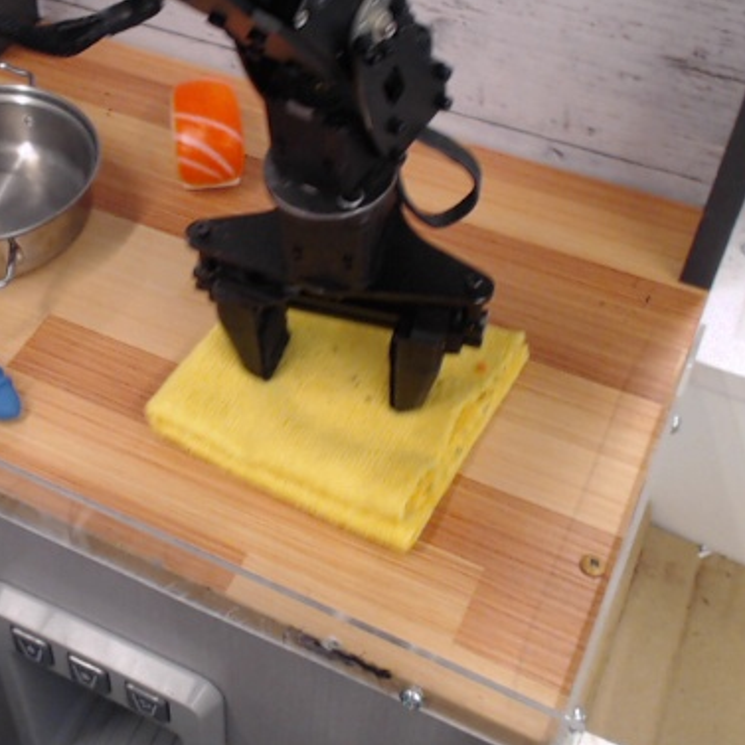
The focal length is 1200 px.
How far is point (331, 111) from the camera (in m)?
0.327
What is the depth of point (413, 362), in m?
0.401
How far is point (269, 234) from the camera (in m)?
0.406
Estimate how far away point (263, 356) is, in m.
0.434
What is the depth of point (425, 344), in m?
0.391
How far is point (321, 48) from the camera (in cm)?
29.0
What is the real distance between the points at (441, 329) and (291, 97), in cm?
10.3
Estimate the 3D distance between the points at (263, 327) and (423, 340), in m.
0.061
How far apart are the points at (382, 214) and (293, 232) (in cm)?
3.2
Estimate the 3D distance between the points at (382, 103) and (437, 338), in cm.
9.9
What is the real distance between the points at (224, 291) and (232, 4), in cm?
15.6
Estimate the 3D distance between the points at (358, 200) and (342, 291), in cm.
4.6
